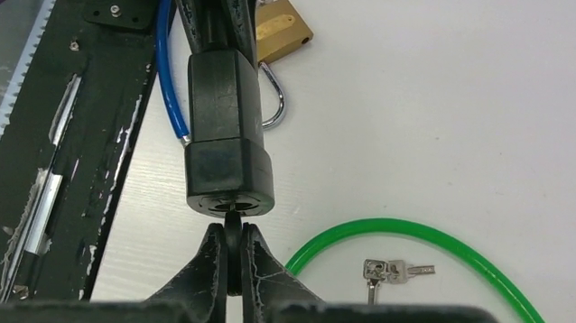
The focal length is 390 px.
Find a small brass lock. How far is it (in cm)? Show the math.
Pixel: (283, 32)
Endpoints: (264, 5), (288, 53)
Apparent size = sqrt((288 - 264)^2 + (53 - 5)^2) = 54 px
Actual size ≈ 5.3 cm
Distance from the camera = focal length * actual size / apparent size = 390 * 5.3 / 54 = 38.3 cm
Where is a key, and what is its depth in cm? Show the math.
Pixel: (401, 272)
Endpoints: (388, 272), (434, 272)
Apparent size = 434 - 388 = 46 px
Actual size ≈ 3.8 cm
Distance from the camera = focal length * actual size / apparent size = 390 * 3.8 / 46 = 32.2 cm
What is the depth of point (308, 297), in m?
0.08
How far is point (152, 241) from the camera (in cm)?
32.6
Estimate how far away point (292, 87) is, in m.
0.37
